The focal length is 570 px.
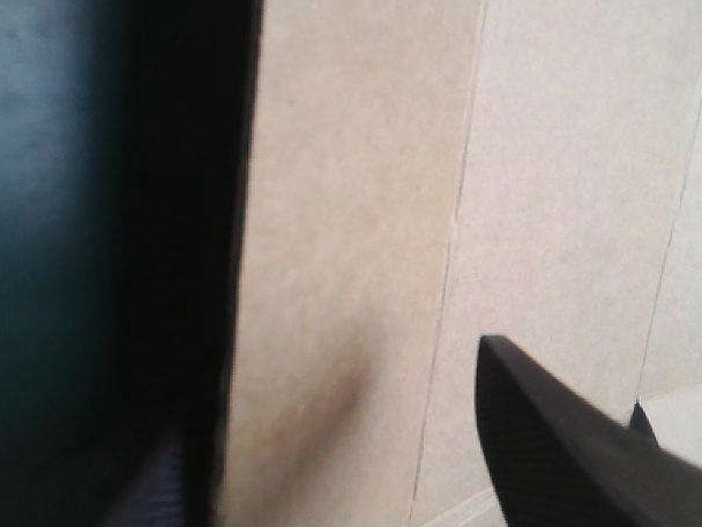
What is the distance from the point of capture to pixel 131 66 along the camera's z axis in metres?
0.092

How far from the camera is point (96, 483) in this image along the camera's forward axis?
74 mm

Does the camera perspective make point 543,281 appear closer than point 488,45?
No

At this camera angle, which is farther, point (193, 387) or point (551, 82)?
point (551, 82)

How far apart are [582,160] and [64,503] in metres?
0.182

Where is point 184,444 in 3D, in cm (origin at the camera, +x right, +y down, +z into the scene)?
(-2.6, 2.8, 9.0)

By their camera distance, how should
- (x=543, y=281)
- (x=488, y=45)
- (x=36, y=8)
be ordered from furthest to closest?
(x=543, y=281)
(x=488, y=45)
(x=36, y=8)

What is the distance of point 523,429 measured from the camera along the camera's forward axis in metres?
0.092

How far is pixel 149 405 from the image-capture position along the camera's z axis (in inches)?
3.73

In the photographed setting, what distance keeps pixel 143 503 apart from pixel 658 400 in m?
0.302

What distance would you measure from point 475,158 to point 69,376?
11.2 centimetres

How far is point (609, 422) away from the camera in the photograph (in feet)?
0.275

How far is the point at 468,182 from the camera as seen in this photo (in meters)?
0.158

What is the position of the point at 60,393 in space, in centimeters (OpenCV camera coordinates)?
(-4.9, 2.2, 9.9)

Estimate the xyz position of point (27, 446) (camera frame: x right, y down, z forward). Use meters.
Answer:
(-0.054, 0.030, 0.097)

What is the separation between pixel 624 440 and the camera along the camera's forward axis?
78mm

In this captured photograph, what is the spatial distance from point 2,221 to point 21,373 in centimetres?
2.5

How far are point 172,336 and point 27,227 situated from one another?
0.032 metres

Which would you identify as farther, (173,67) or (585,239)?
(585,239)

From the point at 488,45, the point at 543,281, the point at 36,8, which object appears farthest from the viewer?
the point at 543,281

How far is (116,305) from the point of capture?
0.101 m

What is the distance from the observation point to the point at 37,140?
8.9 centimetres
